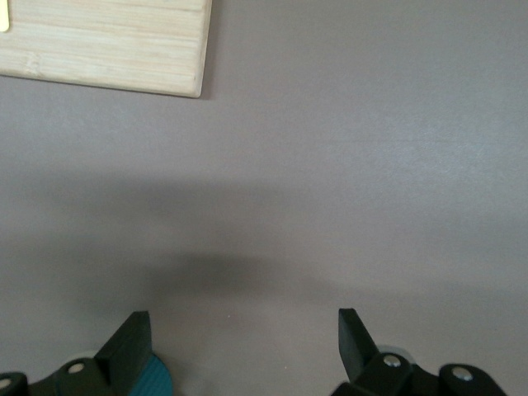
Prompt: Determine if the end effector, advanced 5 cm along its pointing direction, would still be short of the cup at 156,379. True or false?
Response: True

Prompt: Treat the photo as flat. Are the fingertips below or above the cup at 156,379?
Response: In the photo, the fingertips are above the cup at 156,379.

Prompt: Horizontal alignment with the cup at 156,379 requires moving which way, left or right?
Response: Looks like left.

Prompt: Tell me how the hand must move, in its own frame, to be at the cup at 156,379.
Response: Shift 8.3 cm left, 10.7 cm down and 9.8 cm forward.

